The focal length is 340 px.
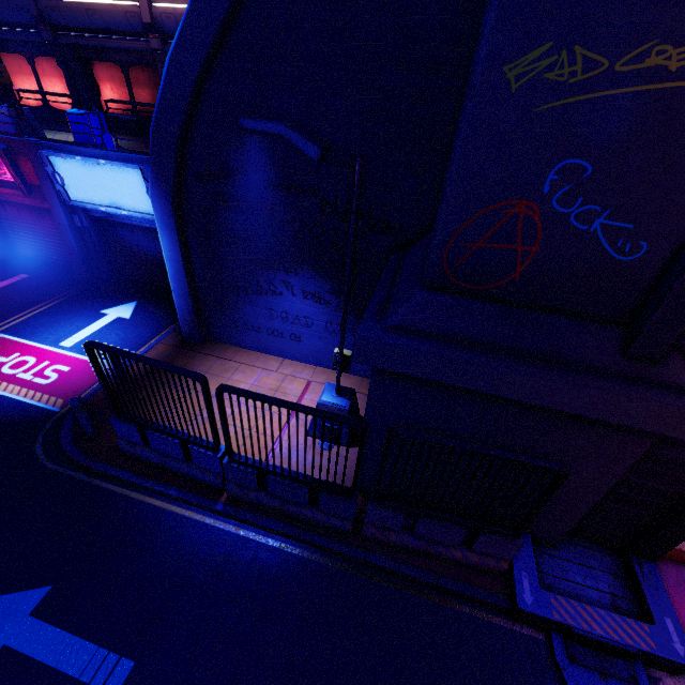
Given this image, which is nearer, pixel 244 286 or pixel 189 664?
pixel 189 664

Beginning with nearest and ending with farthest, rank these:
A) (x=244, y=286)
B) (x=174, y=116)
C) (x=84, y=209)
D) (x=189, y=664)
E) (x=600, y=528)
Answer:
(x=189, y=664) → (x=600, y=528) → (x=174, y=116) → (x=244, y=286) → (x=84, y=209)

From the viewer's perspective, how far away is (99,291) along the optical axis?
12883mm

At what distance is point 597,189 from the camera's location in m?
3.59

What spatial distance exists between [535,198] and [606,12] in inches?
59.0

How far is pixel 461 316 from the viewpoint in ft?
15.0

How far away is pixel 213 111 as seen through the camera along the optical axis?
6.98 m

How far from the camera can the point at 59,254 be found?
45.6 ft

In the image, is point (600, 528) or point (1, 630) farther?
point (600, 528)

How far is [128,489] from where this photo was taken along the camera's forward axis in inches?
270

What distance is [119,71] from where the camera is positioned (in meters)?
14.7

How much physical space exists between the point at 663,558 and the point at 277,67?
38.1 feet

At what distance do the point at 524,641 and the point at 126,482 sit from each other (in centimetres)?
761

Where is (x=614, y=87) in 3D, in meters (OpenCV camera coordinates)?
(2.50, -2.34, 3.14)

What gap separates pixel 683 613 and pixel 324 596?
238 inches

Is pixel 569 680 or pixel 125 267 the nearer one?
pixel 569 680

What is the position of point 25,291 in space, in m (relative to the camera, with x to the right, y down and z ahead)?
(-11.56, -1.85, 12.48)

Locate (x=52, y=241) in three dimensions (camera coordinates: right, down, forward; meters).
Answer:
(-11.49, -4.01, 13.59)

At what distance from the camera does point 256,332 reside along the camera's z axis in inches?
393

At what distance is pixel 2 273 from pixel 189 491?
13.5 meters

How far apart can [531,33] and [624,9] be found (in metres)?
0.69

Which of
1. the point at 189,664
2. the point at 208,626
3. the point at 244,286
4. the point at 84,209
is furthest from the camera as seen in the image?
the point at 84,209

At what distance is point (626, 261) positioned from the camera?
3.88 metres
